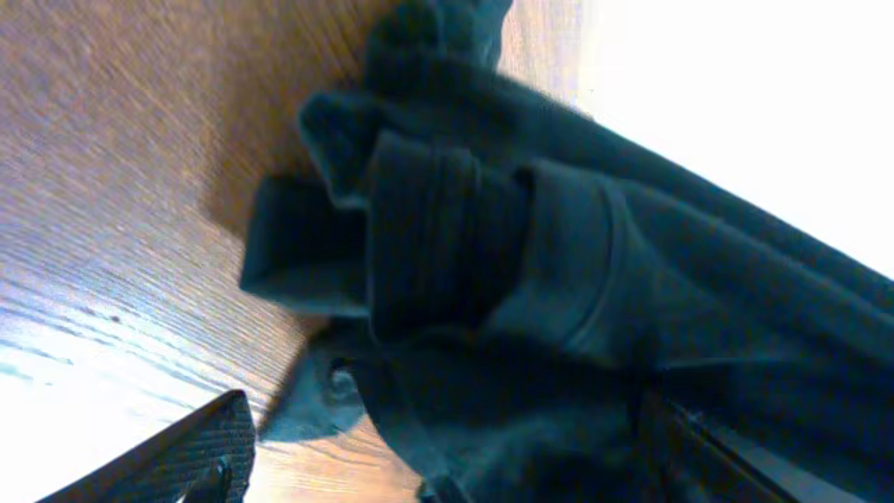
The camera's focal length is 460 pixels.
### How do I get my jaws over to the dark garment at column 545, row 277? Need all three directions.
Travel 2.4 cm right, 2.0 cm up and 2.2 cm forward.

